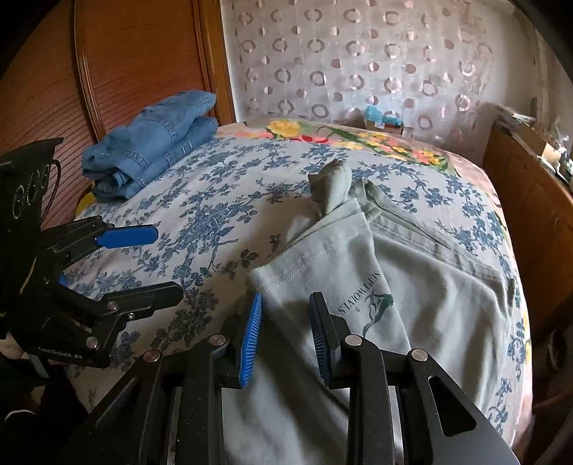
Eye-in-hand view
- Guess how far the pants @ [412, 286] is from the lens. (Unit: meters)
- Approx. 0.131 meters
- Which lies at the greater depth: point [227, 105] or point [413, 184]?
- Point [227, 105]
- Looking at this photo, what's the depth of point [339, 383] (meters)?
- Approx. 0.068 meters
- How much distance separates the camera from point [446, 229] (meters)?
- Approx. 0.160 meters
